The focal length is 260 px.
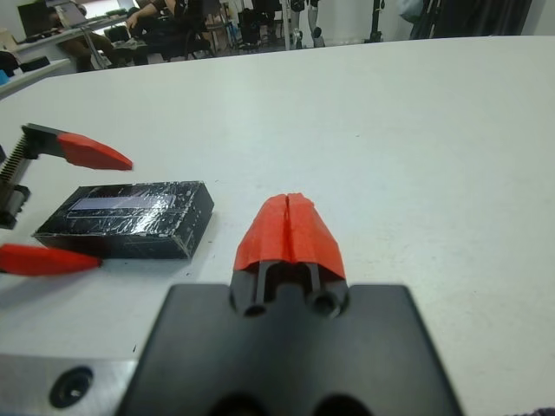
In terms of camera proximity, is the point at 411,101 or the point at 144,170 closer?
the point at 144,170

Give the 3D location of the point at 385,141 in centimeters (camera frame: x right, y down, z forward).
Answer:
(9.5, -7.9, 24.8)

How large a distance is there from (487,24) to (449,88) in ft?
6.474

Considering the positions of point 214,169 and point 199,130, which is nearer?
point 214,169

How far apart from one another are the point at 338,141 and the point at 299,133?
0.150 ft

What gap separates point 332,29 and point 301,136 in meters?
3.172

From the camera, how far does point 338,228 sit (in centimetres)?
17.5

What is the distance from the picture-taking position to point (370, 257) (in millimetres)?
155

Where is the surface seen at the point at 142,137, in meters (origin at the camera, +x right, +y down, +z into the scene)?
(-0.177, -0.108, 0.319)

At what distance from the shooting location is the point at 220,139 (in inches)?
11.44

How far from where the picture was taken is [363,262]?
0.504 ft

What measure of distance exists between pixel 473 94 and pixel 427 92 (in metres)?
0.049

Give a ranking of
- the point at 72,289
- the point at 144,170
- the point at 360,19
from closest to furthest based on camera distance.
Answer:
the point at 72,289 → the point at 144,170 → the point at 360,19

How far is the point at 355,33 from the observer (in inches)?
106.79

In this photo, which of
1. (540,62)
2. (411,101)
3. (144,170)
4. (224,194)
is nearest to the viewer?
(224,194)

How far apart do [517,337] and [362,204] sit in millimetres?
110

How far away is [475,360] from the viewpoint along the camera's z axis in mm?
111

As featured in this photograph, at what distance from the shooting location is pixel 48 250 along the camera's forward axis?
6.17 inches

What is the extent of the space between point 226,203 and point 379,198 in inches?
4.65

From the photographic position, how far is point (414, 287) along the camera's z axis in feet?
0.454

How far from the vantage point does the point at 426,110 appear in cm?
28.5

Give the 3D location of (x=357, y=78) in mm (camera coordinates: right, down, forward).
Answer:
(106, -217, 383)
